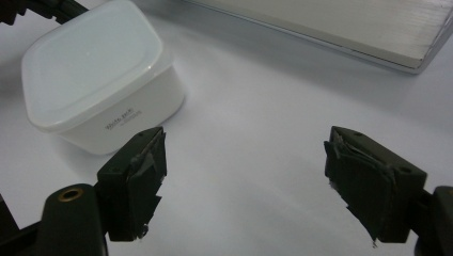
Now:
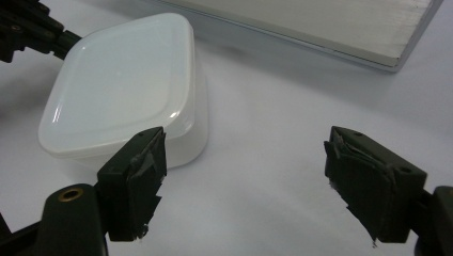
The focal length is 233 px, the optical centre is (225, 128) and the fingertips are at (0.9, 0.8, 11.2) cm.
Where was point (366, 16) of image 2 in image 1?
[387, 15]
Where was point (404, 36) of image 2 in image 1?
[428, 37]
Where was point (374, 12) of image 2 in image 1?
[395, 11]
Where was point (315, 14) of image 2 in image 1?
[333, 12]
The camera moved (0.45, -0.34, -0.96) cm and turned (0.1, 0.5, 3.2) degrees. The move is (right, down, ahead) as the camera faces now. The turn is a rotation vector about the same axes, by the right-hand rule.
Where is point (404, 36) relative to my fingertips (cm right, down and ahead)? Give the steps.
Match in image 1: (428, 37)
Lens distortion: small
With the camera's turn undone = (428, 37) rotated by (-0.1, -0.5, -3.2) degrees = (419, 27)
Shift in x = 419 - 404 = 15 px
Pixels from centre = 419 - 225 = 194 px
Depth = (focal length · move right - pixels from centre · move ahead) / shift = (233 · 0.45 - 194 · (-0.96)) / 15 = (104.85 - (-186.24)) / 15 = 291.09 / 15 = 19.4 cm
Right of the camera ≈ 15.1 cm
Down from the camera ≈ -7.8 cm
Offset = (right, down, depth) - fingertips = (15.1, -7.8, 19.4) - (0.9, 0.8, 11.2) = (14.2, -8.6, 8.2) cm
Between the fingers? no
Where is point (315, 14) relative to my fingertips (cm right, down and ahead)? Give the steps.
Match in image 1: (333, 12)
Lens distortion: small
With the camera's turn undone = (333, 12) rotated by (-0.1, -0.5, -3.2) degrees = (324, 7)
Shift in x = 324 - 315 = 9 px, too small to triangulate
Depth by eye ≈ 22.9 cm
Right of the camera ≈ 9.0 cm
Down from the camera ≈ -11.4 cm
Offset = (right, down, depth) - fingertips = (9.0, -11.4, 22.9) - (0.9, 0.8, 11.2) = (8.1, -12.2, 11.7) cm
Between the fingers? no
